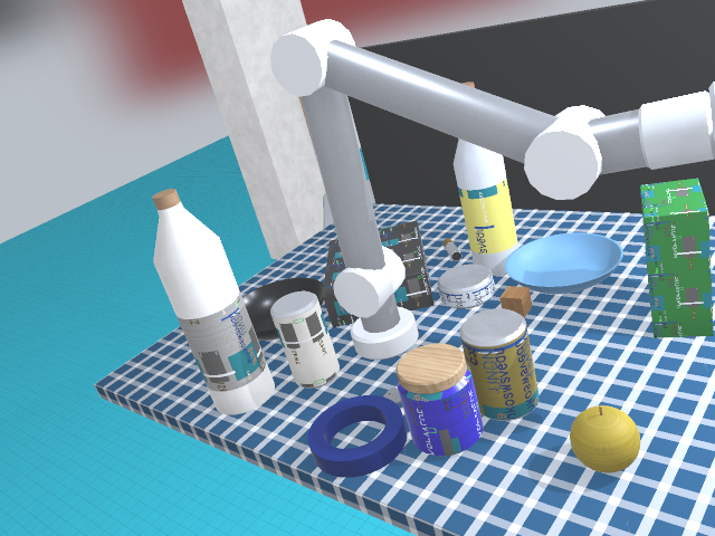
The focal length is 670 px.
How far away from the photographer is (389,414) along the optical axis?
788 millimetres

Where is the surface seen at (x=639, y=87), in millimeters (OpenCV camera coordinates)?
(465, -297, 1102)

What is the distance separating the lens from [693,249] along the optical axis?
29.88 inches

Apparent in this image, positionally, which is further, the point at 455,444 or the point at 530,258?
the point at 530,258

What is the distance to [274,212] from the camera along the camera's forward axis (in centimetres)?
295.7

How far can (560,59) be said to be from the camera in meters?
1.162

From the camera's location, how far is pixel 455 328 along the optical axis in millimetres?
964

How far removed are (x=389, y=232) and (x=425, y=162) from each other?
0.331m

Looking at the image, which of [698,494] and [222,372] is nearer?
[698,494]

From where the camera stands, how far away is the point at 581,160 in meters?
0.640

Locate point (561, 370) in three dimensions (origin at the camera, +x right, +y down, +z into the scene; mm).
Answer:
(249, 125, 818)

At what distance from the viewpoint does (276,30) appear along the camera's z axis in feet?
9.012

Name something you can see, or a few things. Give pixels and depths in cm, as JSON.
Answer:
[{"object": "bottle", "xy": [485, 204], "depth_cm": 102.3}, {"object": "can", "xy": [466, 286], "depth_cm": 99.5}]

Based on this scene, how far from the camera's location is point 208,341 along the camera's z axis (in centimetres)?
86.3

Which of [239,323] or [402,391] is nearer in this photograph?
[402,391]

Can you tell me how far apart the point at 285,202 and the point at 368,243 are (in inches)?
79.95

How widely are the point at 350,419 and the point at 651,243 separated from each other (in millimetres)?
413

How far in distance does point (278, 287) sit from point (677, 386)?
2.166ft
